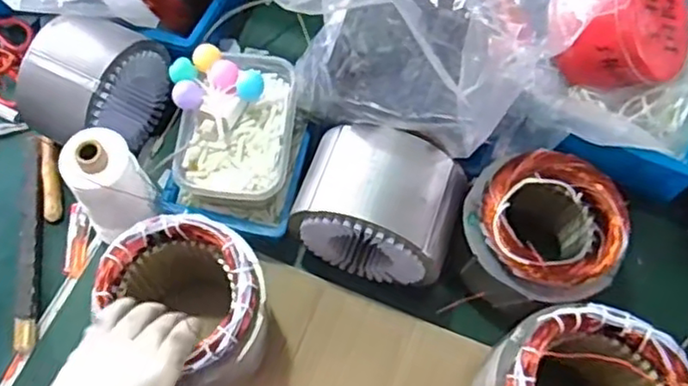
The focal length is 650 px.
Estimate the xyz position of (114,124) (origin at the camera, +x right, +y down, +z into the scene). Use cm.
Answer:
(-26.5, -7.9, 71.6)

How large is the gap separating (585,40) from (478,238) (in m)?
0.251

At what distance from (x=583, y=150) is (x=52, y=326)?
1.981 feet

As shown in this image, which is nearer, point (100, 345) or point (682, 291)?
point (100, 345)

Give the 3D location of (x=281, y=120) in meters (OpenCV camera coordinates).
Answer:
(-0.073, -0.081, 0.719)

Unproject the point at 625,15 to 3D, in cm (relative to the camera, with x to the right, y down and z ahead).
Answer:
(28.5, -18.5, 70.4)

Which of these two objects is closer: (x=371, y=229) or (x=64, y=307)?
(x=371, y=229)

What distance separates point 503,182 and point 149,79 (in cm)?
41.4

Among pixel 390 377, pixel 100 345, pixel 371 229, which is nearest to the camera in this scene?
pixel 100 345

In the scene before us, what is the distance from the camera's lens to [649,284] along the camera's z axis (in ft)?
2.515

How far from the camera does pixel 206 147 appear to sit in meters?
0.684

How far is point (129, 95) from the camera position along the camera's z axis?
2.370 feet

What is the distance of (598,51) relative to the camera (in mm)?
725

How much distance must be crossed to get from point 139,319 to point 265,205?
230 millimetres

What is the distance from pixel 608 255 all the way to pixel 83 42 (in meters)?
0.600

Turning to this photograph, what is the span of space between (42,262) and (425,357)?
0.444 metres

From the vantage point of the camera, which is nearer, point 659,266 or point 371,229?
point 371,229

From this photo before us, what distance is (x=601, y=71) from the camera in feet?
2.419

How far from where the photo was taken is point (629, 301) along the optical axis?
2.513 feet

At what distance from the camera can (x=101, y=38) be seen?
744 millimetres

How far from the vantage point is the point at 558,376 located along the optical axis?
722mm

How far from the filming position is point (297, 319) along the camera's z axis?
28.02 inches

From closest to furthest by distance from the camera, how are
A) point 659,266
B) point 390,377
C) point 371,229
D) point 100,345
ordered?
1. point 100,345
2. point 371,229
3. point 390,377
4. point 659,266
